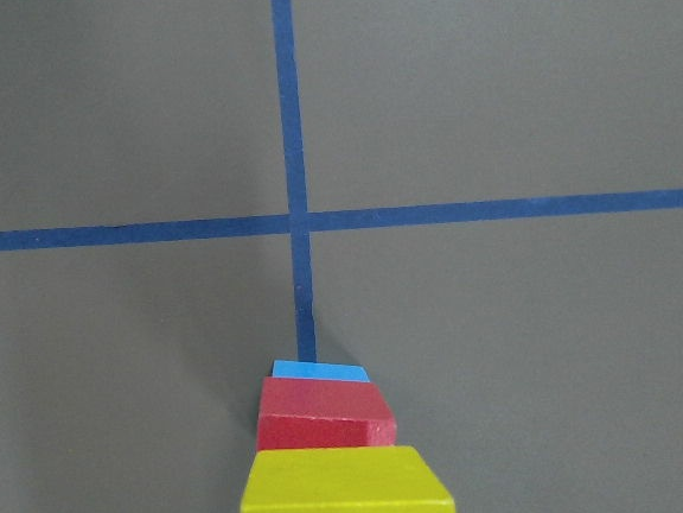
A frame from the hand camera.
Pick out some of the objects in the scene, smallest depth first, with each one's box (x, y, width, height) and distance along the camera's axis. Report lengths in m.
- red block: [257, 378, 139, 72], 0.198 m
- blue block: [272, 360, 98, 22], 0.276 m

